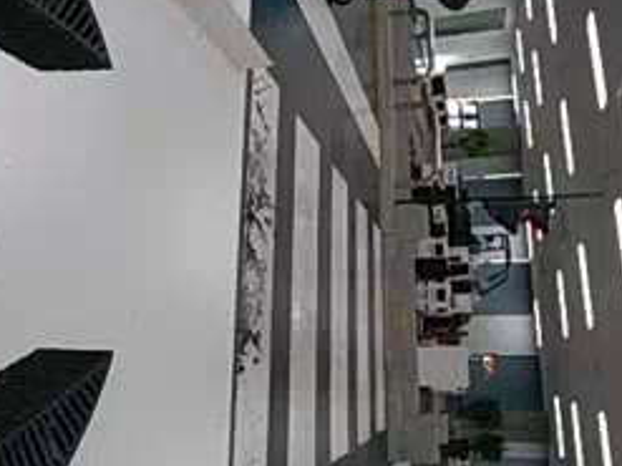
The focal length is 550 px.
<question>What depth does the camera see the spot at pixel 396,89 at? Tell me briefly.</question>
<answer>I'd say 7.5 metres.</answer>
<question>What's the range from the camera to the spot at pixel 404,28? Tell me briefly.</question>
<answer>The camera is 8.0 metres from the spot at pixel 404,28.</answer>
<question>Quick one: depth of the spot at pixel 185,240? Tell me briefly.</question>
<answer>Close to 0.6 metres.</answer>
<question>Quick check: how far is the spot at pixel 404,28 from the spot at pixel 260,437? Tell me briefly.</question>
<answer>Around 6.9 metres.</answer>
